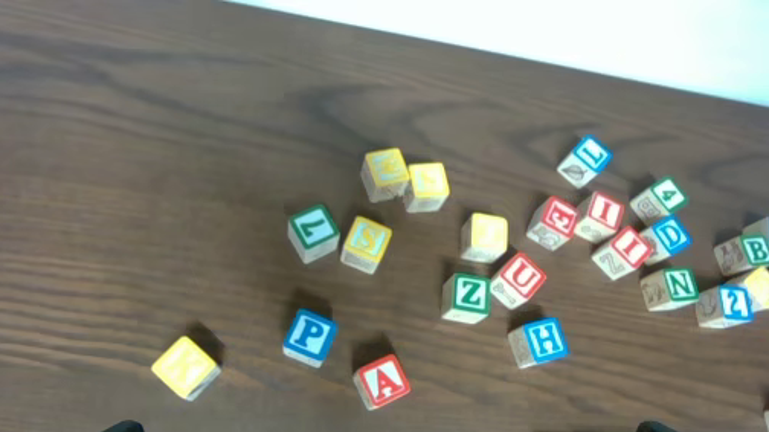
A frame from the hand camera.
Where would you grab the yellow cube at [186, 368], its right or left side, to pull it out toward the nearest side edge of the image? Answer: left
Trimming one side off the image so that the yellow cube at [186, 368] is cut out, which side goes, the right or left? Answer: left
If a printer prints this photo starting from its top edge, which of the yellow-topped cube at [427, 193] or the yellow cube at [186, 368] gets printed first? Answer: the yellow-topped cube
